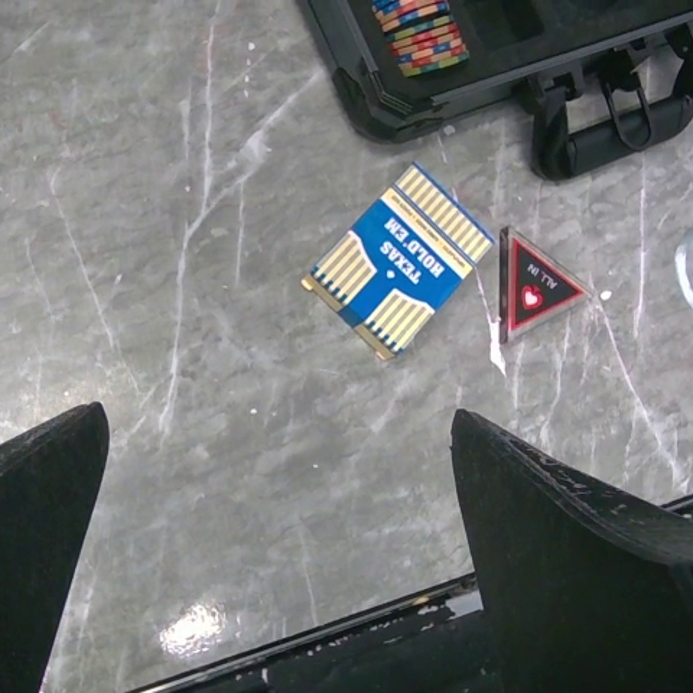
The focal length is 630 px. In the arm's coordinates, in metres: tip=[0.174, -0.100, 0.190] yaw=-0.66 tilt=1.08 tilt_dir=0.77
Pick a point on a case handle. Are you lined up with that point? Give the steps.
Case handle: at (569, 152)
Spot straight below the gripper: (204, 441)
Offset right in the image ≈ 0.208 m
Offset up in the image ≈ 0.173 m
Image right, in the arm's axes = (cos(yaw), sin(yaw)) = (cos(-0.66), sin(-0.66)) = (0.790, -0.613)
Image up, in the arm's axes = (-sin(yaw), cos(yaw)) = (0.613, 0.790)
Move = offset right × image right + offset up × image up = 0.208 × (0.790, -0.613) + 0.173 × (0.613, 0.790) = (0.270, 0.009) m
Goal = tip + move = (0.174, -0.100) + (0.270, 0.009) = (0.444, -0.091) m
Length of the move = √(0.270² + 0.009²) = 0.270 m
Lined up (within 0.02 m)? 0.270 ≥ 0.02, so no
